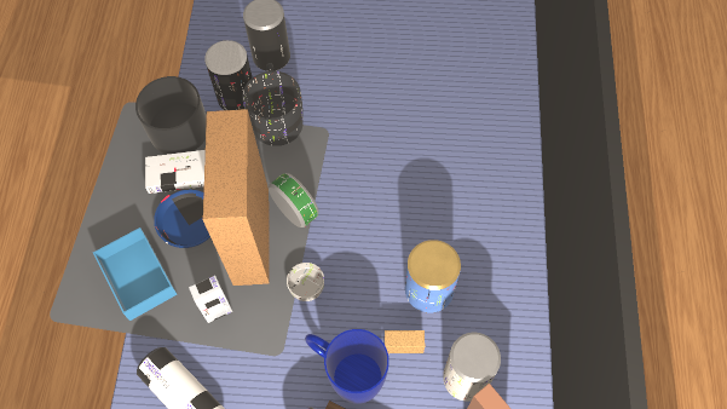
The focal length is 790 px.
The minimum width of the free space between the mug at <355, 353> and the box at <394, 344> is 13 millimetres.
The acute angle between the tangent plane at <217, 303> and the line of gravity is 0 deg.
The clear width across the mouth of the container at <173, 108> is 94 millimetres.
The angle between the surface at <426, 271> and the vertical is 90 deg.
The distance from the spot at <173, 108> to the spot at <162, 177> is 138 millimetres.
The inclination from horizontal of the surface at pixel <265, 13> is 0 deg.
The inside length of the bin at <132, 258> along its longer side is 108 millimetres.
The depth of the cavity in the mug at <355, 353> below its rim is 94 millimetres.
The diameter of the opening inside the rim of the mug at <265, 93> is 86 millimetres.
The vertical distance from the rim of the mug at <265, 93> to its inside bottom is 80 millimetres.
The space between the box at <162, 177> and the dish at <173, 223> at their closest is 6 millimetres.
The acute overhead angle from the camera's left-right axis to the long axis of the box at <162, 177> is 8 deg.
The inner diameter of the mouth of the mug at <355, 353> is 81 millimetres.
